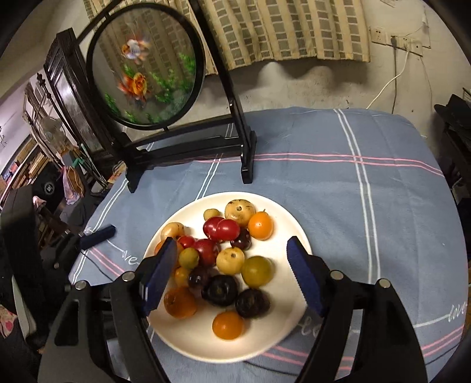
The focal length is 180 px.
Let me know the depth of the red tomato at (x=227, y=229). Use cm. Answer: about 24.3 centimeters
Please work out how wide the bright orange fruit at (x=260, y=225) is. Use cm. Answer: about 3.9 centimeters
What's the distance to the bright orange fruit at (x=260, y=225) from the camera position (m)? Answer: about 0.242 meters
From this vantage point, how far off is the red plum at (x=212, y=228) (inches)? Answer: about 10.1 inches
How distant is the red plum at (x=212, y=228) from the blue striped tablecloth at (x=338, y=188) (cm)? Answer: about 21.0 centimeters
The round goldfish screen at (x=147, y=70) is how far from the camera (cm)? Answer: about 26.4 centimeters
